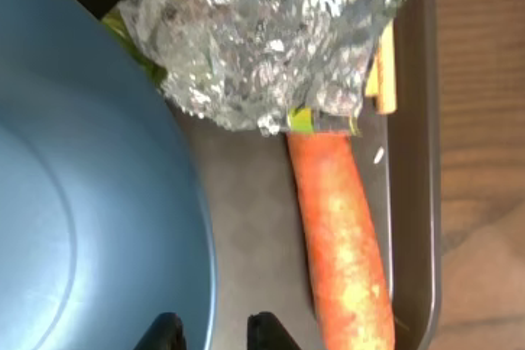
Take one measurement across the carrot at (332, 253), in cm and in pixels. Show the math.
Actual span ≈ 2.6 cm
Edges: (308, 258), (377, 246)
Span in pixels = √((377 - 308)² + (258 - 246)²) = 70 px
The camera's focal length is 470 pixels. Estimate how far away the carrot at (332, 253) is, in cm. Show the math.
Distance = focal length × actual span / span in pixels = 470 × 2.6 / 70 = 17.5 cm
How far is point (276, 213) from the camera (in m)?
0.19
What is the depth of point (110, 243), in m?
0.16
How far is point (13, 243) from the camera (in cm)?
16.0
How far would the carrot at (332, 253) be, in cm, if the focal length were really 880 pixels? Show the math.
Distance = focal length × actual span / span in pixels = 880 × 2.6 / 70 = 32.7 cm
